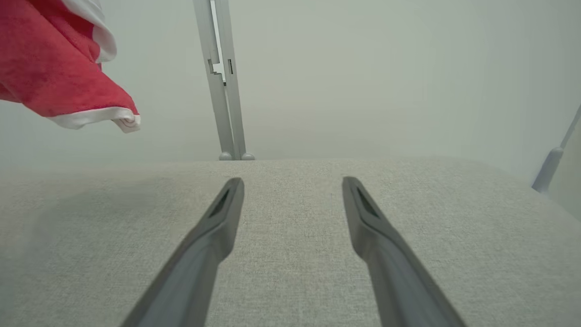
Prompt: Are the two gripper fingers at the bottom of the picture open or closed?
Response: Open, with a gap between them

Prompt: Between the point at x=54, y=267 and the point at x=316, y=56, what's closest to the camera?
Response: the point at x=54, y=267

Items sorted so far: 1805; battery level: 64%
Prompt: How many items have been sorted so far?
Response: 1805 items

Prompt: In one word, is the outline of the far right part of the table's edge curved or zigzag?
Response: Curved

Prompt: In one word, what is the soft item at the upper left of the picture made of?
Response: Fabric

